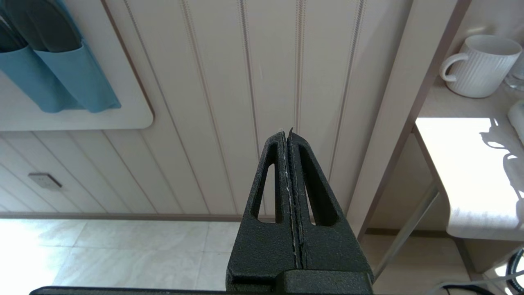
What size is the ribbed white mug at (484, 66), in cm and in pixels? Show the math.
Physical size ≈ 8.9 cm
Edges: (460, 49), (502, 79)
Apparent size = √((502 − 460)² + (79 − 49)²) = 52 px
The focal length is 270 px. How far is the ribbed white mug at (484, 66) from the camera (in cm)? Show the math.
Distance from the camera = focal length × physical size / apparent size = 270 × 8.9 / 52 = 46.2 cm
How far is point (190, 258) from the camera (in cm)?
98.4
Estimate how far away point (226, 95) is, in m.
0.668
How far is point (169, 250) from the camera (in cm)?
101.3
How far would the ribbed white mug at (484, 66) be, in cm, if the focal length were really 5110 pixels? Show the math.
Distance from the camera = focal length × physical size / apparent size = 5110 × 8.9 / 52 = 874.6 cm
